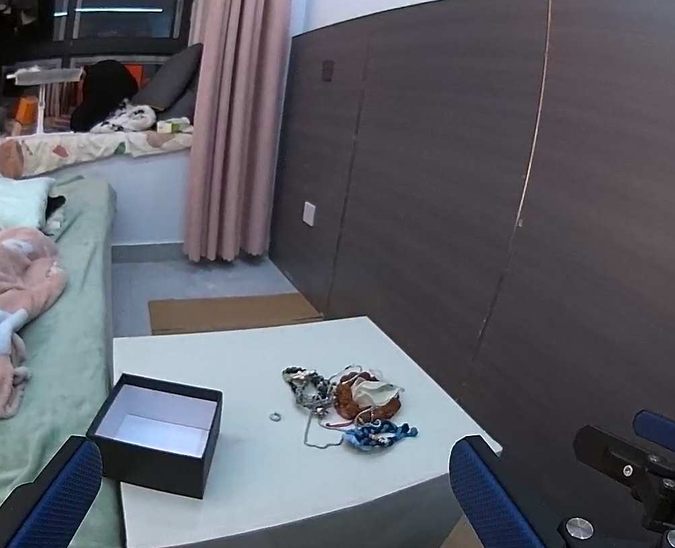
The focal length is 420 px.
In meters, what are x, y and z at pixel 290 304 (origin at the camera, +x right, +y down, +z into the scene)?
(-0.196, 0.128, 1.732)

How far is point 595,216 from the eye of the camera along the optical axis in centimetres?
67.3

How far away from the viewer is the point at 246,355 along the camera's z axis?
58.0 centimetres

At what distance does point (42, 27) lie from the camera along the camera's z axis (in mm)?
1838

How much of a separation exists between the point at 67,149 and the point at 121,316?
84.6 centimetres

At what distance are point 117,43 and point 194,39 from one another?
513 millimetres

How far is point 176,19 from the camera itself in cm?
229.2

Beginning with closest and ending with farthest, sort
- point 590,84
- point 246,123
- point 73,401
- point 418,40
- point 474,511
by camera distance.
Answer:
1. point 474,511
2. point 73,401
3. point 590,84
4. point 418,40
5. point 246,123

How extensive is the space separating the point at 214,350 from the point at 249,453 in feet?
0.667

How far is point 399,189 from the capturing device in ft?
3.972

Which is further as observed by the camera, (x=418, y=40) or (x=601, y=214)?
(x=418, y=40)

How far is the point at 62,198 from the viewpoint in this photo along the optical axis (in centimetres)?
100.7

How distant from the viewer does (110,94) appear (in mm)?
1830

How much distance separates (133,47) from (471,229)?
8.086 ft

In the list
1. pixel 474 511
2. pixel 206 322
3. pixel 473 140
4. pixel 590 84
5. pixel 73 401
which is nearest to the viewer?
pixel 474 511

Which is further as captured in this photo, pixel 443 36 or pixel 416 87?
pixel 416 87

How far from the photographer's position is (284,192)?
77.58 inches

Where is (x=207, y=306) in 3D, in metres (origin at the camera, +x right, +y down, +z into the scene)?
(-0.516, 0.127, 1.598)

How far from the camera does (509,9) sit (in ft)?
2.528

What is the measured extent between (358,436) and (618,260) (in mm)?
567

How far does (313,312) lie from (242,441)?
1.282 metres

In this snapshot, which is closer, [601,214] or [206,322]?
[601,214]

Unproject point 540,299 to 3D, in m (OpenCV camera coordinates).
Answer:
(0.427, 0.044, 0.797)
